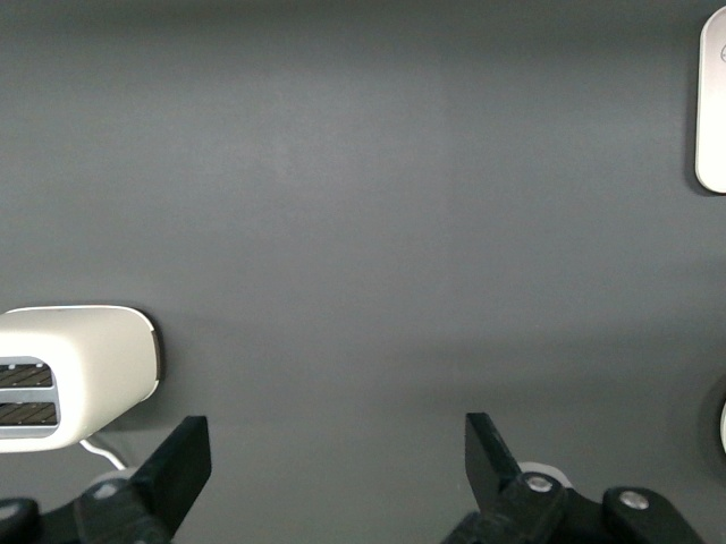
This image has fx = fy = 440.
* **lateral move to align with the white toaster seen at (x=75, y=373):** left: 28.9 cm
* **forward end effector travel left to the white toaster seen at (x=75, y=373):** 27.8 cm
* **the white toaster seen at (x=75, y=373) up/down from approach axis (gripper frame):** down: 6.2 cm
